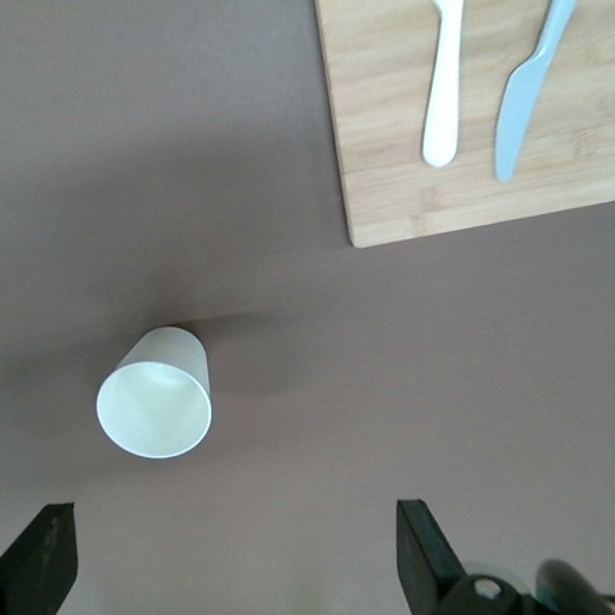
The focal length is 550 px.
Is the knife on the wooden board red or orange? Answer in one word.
Blue
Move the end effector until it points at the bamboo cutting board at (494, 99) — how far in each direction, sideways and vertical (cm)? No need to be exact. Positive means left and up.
-16, +18
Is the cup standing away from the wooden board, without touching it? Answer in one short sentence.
Yes, the cup is on the grey surface, apart from the board.
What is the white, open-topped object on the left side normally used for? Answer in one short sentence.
It is normally used for holding drinks.
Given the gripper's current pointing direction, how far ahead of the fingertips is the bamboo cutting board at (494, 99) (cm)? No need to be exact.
22
